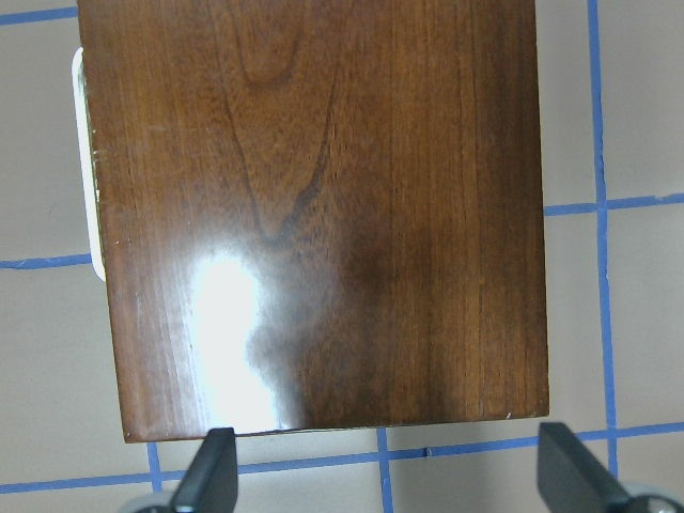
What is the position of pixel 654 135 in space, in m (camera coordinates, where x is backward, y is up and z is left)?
(-0.500, 0.125, -0.313)

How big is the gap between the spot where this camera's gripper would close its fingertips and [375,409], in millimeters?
145

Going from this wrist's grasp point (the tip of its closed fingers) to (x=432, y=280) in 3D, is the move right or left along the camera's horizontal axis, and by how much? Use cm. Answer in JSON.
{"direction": "right", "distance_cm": 3.9}

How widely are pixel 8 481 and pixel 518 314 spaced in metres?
0.559

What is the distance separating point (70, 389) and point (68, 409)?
0.87 inches

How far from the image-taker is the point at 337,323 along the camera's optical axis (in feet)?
0.972

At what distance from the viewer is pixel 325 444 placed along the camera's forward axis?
20.58 inches

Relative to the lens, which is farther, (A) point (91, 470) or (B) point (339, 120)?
(A) point (91, 470)

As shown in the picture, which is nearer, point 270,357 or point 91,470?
point 270,357

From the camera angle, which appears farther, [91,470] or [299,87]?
[91,470]

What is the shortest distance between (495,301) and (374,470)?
1.017 ft

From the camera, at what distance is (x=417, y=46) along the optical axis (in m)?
0.283

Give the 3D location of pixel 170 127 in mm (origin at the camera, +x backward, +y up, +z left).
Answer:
(-286, 75, 100)

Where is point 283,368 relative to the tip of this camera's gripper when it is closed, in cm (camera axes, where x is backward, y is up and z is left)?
(-13.8, -0.9, 4.9)

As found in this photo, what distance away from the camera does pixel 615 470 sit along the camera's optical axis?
52.8cm

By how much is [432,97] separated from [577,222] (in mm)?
296

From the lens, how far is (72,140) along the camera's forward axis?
499 mm

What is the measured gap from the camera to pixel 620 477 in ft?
1.734

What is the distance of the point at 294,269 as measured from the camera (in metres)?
0.293

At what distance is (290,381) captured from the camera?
11.77 inches

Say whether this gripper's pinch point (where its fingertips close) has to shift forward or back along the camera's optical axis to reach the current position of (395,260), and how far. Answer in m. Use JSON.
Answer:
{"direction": "forward", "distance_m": 0.133}

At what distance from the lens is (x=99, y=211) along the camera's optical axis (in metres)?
0.290

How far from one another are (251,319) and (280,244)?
0.048 meters

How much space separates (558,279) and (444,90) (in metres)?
0.303

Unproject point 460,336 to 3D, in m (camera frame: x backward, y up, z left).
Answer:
(-0.297, -0.047, -0.069)
